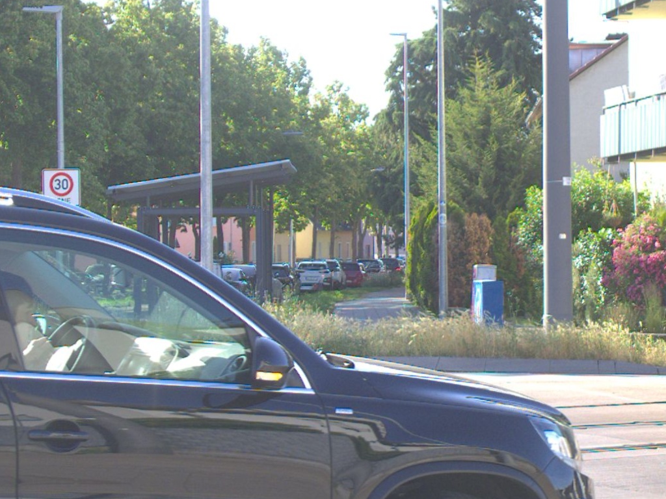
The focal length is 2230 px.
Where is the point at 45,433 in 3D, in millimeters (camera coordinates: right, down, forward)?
(-839, 532, 6464)

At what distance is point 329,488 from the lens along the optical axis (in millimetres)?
6899

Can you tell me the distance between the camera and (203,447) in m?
6.73

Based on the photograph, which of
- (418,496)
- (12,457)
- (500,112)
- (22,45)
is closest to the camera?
(12,457)

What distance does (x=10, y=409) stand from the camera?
6.45m

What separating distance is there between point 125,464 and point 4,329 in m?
1.76

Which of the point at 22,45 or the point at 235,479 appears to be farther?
the point at 22,45

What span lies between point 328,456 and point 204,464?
44 centimetres

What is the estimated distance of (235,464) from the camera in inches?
266

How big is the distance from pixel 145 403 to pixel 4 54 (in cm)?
4429

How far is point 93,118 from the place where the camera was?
202 ft

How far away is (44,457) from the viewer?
642cm

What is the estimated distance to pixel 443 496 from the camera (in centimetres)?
726

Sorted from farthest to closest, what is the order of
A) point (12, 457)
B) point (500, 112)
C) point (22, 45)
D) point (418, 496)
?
point (500, 112), point (22, 45), point (418, 496), point (12, 457)

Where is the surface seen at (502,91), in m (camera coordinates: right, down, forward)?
(5.92, -5.51, 78.28)

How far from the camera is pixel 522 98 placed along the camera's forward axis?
78006mm

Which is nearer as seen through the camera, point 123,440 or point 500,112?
point 123,440

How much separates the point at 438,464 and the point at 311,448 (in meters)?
0.43

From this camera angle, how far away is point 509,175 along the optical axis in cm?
7680

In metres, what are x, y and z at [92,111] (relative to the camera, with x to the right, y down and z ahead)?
(-6.71, -3.82, 61.98)

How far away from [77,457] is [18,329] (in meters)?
1.64

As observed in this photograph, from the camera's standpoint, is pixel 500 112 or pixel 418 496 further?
pixel 500 112

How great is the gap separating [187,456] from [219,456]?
10 centimetres
